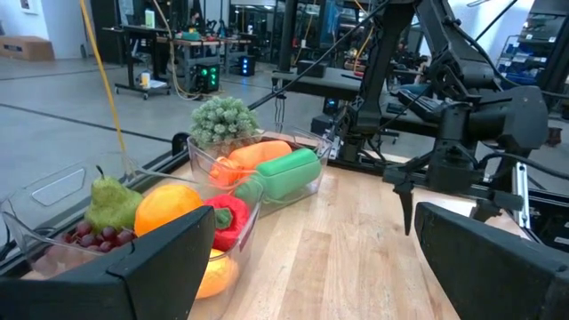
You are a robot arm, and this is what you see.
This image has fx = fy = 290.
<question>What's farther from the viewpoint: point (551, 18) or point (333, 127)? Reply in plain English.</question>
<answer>Point (551, 18), by depth.</answer>
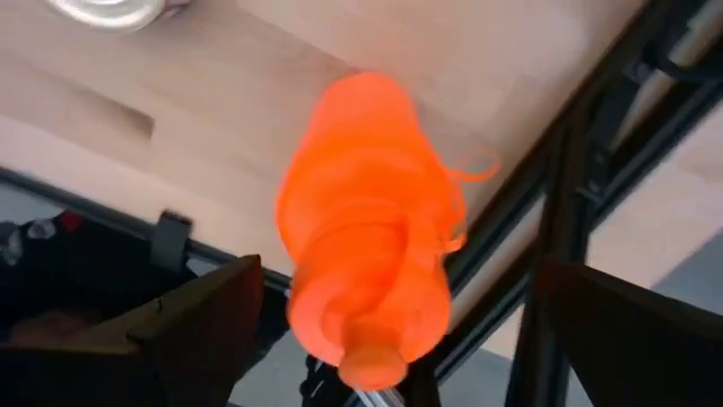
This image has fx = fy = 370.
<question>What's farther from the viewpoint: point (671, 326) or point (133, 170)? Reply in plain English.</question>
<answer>Point (133, 170), by depth.</answer>
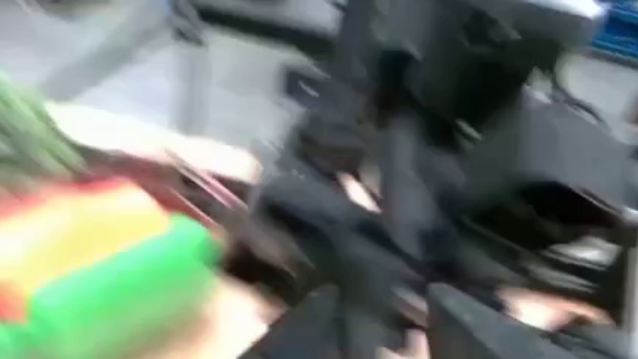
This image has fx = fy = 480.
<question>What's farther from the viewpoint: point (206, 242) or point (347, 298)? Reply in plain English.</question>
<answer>Point (206, 242), by depth.</answer>
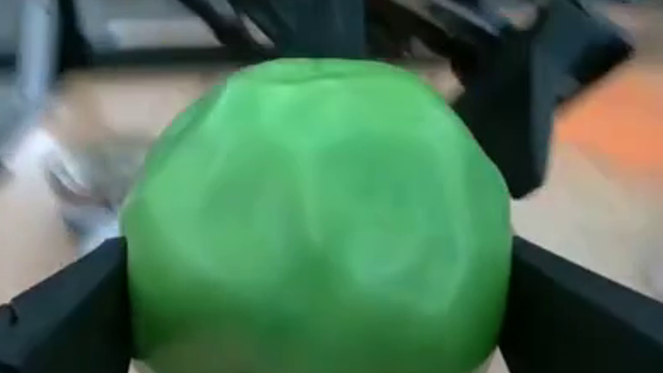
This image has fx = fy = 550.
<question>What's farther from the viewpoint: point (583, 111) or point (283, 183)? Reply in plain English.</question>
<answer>Point (583, 111), by depth.</answer>
